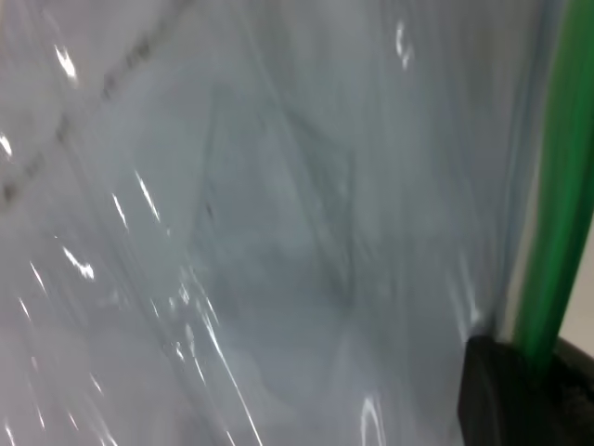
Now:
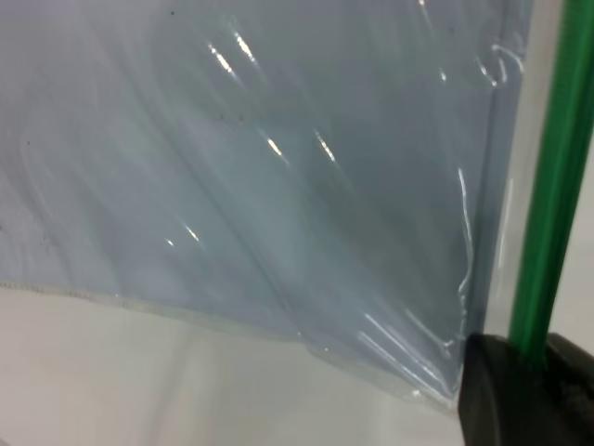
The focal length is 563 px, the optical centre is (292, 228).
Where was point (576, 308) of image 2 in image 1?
out of view
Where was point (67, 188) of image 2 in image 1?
out of view
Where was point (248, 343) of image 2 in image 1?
out of view
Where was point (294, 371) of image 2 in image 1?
out of view
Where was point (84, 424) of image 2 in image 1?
out of view
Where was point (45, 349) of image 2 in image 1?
out of view
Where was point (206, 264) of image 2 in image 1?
out of view
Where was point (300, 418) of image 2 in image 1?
out of view
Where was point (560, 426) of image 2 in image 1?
on the gripper
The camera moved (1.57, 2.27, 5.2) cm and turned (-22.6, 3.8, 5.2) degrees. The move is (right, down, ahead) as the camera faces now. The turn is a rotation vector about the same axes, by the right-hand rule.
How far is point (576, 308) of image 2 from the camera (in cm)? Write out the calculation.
Same point in image 1: out of view, so can't triangulate
Depth by eye: about 25.2 cm
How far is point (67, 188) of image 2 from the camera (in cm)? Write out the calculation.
Same point in image 1: out of view, so can't triangulate
Depth by eye: about 20.2 cm
